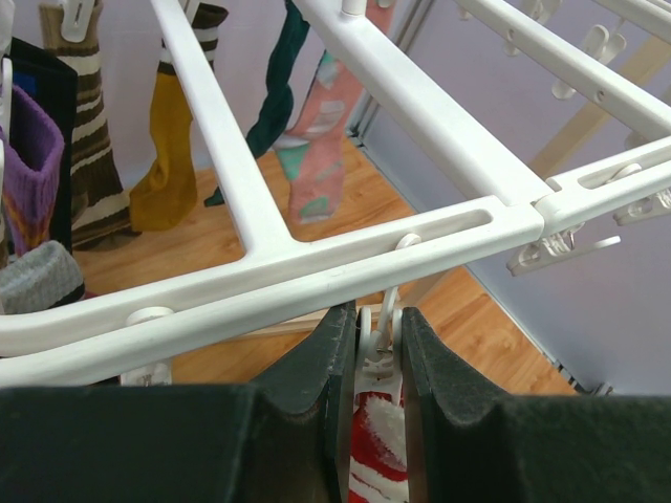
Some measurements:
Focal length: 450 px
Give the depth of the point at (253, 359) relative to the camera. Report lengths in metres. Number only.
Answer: 0.614
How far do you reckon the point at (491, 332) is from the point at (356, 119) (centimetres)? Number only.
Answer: 54.3
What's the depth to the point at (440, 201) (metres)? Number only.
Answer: 0.921
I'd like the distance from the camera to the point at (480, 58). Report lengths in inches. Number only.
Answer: 29.6
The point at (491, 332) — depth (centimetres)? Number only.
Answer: 78.2
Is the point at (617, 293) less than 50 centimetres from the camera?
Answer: No
